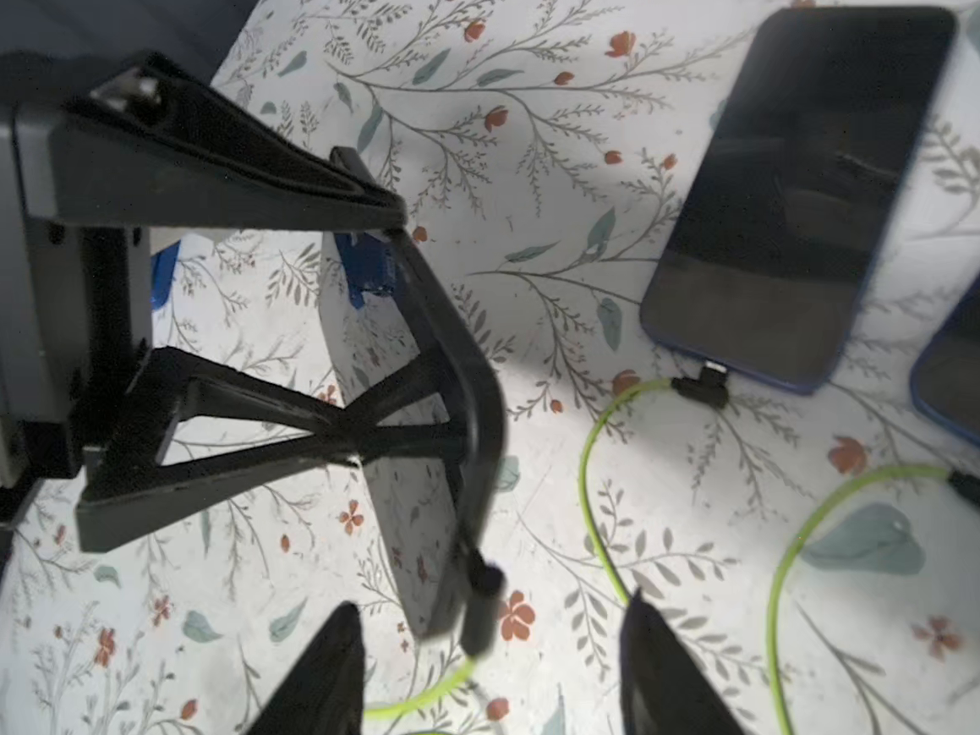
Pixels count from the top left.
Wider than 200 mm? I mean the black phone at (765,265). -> No
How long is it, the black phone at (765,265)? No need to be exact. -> I'd guess 149 mm.
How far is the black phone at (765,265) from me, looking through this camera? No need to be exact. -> 214 mm.
